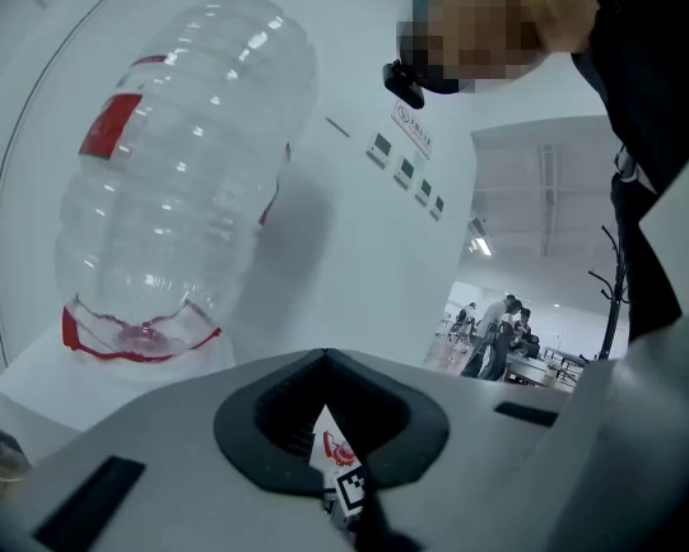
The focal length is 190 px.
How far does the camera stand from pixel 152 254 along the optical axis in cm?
21.8

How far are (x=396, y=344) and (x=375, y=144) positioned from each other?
2.405 ft

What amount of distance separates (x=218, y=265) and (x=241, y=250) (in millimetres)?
56

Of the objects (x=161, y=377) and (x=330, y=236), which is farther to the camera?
(x=330, y=236)

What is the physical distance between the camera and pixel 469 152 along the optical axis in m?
0.918

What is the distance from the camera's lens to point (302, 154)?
1.267 feet

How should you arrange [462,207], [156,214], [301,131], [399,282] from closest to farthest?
[156,214]
[301,131]
[399,282]
[462,207]

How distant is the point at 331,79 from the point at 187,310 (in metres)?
0.653

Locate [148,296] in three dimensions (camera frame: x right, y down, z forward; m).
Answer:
(-0.305, 0.040, 0.214)

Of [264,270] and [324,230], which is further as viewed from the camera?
[324,230]

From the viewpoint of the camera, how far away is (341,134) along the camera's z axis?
0.432 m

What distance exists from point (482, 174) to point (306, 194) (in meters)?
3.625

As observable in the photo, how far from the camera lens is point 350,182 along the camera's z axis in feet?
1.581

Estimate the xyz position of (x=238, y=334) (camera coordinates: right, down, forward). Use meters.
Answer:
(-0.232, 0.135, 0.385)

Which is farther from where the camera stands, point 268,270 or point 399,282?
point 399,282

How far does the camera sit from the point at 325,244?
47.5cm

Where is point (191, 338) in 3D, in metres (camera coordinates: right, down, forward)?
(-0.226, 0.100, 0.233)

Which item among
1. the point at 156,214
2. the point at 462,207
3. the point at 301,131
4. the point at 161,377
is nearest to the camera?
the point at 161,377

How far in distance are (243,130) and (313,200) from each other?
0.716 feet

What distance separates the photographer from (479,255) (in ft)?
15.386

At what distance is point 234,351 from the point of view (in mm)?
385

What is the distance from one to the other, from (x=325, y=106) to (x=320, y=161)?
0.523 feet

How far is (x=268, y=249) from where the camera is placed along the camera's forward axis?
390 mm
